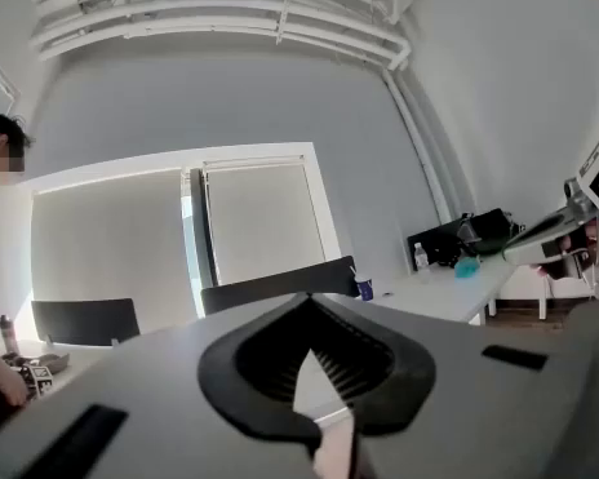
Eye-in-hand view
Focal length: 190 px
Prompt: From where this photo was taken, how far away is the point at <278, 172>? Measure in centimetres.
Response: 132.4 centimetres

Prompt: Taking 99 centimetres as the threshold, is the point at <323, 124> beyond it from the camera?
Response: Yes

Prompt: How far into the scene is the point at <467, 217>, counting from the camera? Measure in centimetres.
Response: 104.3 centimetres

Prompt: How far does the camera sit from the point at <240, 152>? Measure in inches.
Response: 45.1 inches

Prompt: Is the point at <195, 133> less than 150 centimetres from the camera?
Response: Yes

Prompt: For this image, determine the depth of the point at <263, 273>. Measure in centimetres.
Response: 123.8 centimetres

